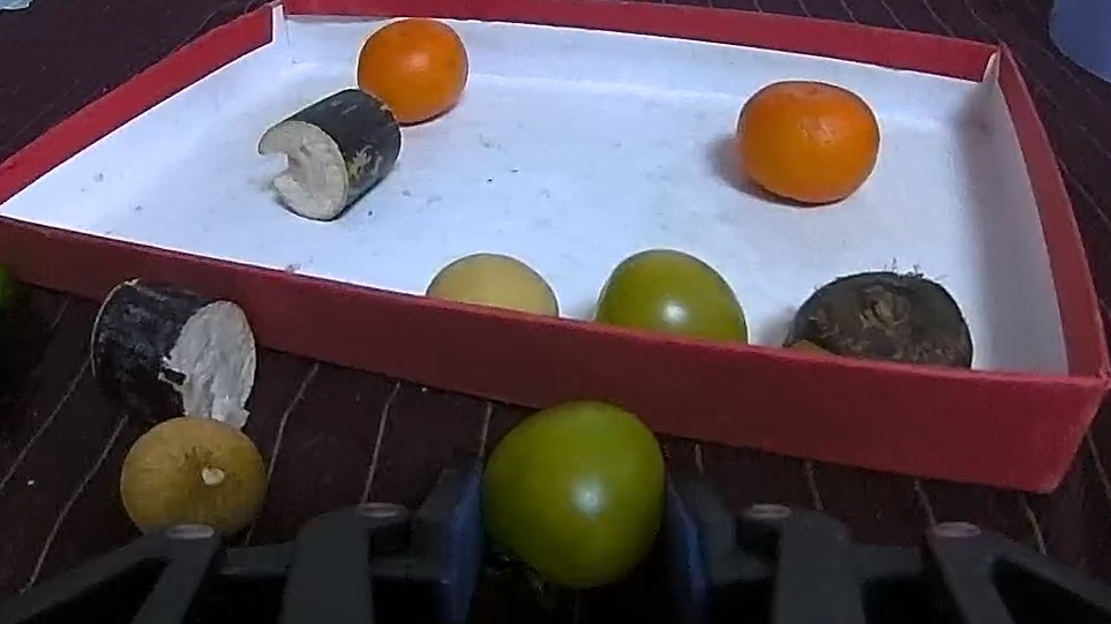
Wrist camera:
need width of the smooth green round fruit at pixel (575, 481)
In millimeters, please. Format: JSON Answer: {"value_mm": 28}
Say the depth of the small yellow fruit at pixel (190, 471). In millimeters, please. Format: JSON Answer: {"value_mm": 155}
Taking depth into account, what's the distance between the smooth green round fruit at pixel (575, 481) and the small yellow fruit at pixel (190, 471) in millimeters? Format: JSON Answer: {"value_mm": 82}
